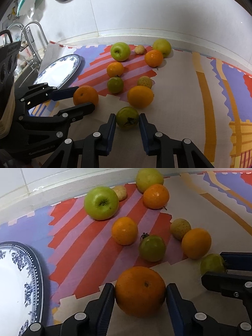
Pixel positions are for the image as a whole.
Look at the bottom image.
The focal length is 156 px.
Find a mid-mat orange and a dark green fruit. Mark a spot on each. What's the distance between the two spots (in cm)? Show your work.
Mid-mat orange: pixel (125, 230), depth ≈ 17.1 cm
Dark green fruit: pixel (152, 247), depth ≈ 15.7 cm
Gap in the image plane ≈ 3.5 cm
Depth gap = 17.1 − 15.7 = 1.4 cm
Distance = √(gap in the image plane² + depth gap²) = √(3.5² + 1.4²) = 3.8 cm
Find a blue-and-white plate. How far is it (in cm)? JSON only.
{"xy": [33, 270], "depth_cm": 14.2}
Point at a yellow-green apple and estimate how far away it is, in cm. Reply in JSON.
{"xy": [149, 179], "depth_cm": 24.4}
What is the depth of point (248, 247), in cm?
18.1
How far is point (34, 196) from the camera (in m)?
0.22
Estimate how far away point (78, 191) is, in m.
0.25
